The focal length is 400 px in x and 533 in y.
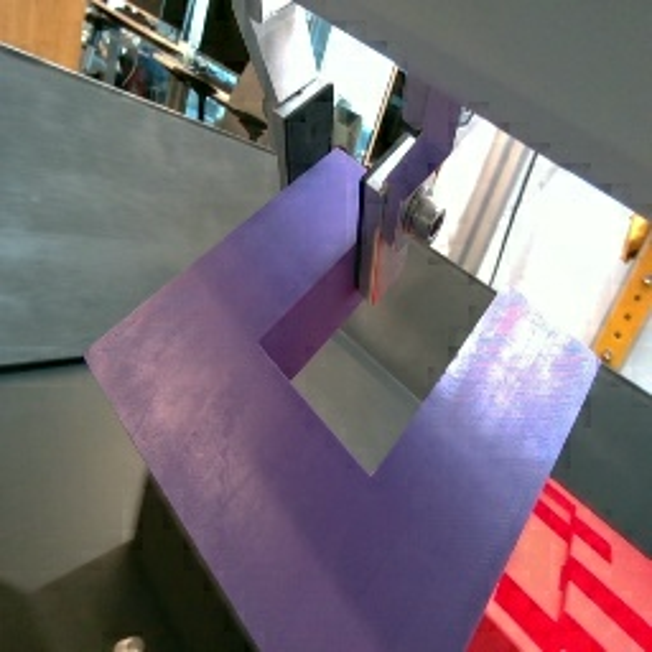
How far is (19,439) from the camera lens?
25.4 centimetres

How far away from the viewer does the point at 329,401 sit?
0.457 m

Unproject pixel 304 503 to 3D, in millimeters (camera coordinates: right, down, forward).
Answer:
(-4, 40, 120)

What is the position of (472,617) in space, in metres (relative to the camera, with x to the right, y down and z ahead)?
(0.042, 0.060, 0.107)

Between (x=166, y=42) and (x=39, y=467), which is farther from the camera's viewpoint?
(x=166, y=42)

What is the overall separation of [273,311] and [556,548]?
12.81 inches

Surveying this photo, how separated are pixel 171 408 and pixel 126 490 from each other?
0.528ft

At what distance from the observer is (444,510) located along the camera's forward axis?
121mm

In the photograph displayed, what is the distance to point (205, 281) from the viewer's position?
15.8cm

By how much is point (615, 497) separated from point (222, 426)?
1.637 feet

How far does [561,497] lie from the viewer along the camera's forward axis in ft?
1.302

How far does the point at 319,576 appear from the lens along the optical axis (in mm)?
111

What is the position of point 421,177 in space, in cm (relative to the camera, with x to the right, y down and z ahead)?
(4.0, -4.3, 15.5)

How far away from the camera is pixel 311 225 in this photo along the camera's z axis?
0.577 ft

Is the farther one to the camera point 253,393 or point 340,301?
point 340,301

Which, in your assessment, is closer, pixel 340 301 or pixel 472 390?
pixel 472 390

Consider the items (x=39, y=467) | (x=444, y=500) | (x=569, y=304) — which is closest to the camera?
(x=444, y=500)

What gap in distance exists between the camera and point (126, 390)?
13.6 cm

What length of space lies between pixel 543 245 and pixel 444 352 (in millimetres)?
194

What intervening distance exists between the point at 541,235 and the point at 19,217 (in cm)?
62.2

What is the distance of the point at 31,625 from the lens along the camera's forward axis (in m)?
0.179

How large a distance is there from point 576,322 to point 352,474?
21.43 inches

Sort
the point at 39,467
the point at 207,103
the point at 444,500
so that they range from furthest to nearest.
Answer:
the point at 207,103, the point at 39,467, the point at 444,500
